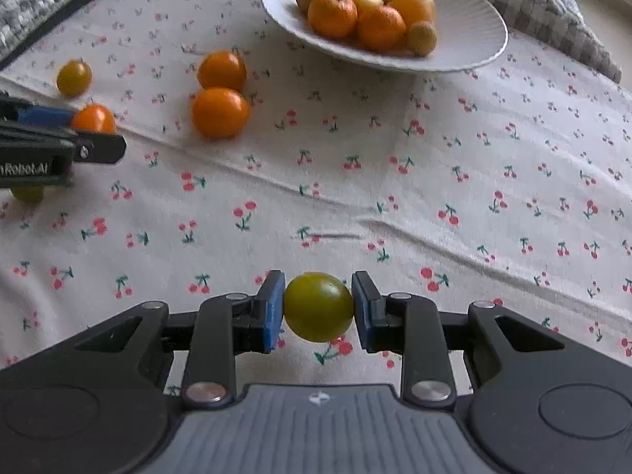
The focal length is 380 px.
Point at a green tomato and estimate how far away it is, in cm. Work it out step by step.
Position in the image: (319, 309)
Edge pixels: (318, 272), (318, 342)
Apparent span = 342 − 272 = 70 px
Real span ≈ 2.5 cm
Depth = focal length × real span ÷ apparent span = 380 × 2.5 ÷ 70 = 13.6 cm
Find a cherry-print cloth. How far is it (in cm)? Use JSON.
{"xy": [521, 182], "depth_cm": 24.4}
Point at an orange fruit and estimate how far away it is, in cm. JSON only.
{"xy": [333, 13], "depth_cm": 25.7}
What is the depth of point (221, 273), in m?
0.190
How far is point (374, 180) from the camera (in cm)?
23.0
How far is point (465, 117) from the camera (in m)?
0.278
